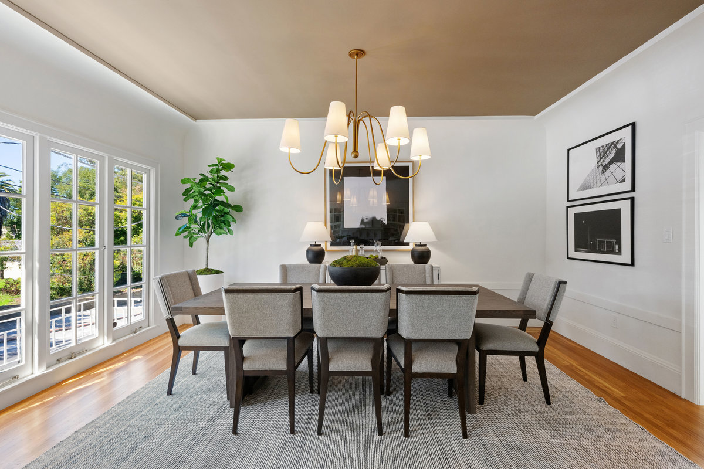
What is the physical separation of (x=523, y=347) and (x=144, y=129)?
13.9 ft

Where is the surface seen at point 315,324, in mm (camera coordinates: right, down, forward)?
(-217, 533, 1929)

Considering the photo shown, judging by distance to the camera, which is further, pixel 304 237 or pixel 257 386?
pixel 304 237

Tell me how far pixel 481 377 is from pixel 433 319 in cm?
79

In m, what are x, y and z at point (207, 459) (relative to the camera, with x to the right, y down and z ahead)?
(-0.76, 1.19, 1.71)

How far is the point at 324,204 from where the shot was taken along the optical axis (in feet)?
14.0

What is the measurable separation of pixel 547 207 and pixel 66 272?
518 centimetres

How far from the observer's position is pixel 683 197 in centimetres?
240

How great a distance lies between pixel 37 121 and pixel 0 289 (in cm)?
128

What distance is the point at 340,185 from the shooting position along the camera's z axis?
166 inches

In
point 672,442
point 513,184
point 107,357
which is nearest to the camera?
point 672,442

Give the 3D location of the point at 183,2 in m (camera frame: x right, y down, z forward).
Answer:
(-1.04, -1.44, 2.02)

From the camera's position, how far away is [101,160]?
10.4 feet

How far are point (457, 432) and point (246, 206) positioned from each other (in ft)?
11.5

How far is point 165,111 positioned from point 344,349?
3.49 metres

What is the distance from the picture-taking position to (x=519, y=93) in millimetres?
3398

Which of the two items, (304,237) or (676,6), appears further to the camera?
(304,237)

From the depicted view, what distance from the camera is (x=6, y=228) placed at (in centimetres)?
234

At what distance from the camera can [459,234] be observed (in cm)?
421

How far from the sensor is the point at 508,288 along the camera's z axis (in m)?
4.17

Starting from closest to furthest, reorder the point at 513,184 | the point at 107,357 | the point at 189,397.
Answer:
the point at 189,397
the point at 107,357
the point at 513,184

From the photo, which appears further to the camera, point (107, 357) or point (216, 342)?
point (107, 357)

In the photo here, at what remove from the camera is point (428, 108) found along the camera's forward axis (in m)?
3.78
